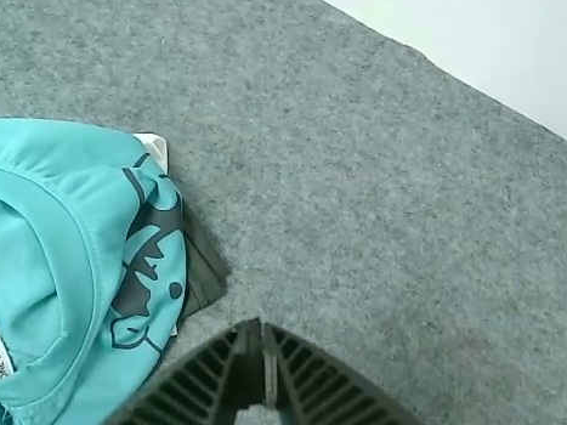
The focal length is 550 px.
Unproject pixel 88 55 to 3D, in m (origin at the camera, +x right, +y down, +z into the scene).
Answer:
(-0.148, -0.118, 0.426)

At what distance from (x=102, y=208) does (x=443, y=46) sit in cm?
32.3

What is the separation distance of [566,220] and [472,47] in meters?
0.16

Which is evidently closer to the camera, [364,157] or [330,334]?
[330,334]

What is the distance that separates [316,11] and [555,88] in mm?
210

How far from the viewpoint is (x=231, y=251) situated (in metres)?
0.37

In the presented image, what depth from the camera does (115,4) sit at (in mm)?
453

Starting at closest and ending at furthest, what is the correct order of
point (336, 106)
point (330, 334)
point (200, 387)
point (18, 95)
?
point (200, 387) → point (330, 334) → point (18, 95) → point (336, 106)

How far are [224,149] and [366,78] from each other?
0.469 feet

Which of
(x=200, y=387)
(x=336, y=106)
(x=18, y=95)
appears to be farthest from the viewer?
(x=336, y=106)

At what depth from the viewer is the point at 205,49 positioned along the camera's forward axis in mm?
449

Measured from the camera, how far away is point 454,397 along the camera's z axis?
35.5 centimetres

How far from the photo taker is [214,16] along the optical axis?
0.47 metres

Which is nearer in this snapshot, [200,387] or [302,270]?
[200,387]

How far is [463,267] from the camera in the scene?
40.1cm

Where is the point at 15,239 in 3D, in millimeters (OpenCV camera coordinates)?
(-131, 14, 272)

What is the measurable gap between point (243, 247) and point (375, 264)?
0.313 ft

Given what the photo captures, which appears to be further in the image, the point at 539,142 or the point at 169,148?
the point at 539,142

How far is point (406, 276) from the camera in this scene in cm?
39.0

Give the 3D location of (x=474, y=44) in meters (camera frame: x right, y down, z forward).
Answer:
(0.156, -0.137, 0.455)

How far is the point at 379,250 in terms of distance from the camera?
0.40m

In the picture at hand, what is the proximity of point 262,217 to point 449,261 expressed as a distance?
142mm

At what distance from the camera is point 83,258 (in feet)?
0.93
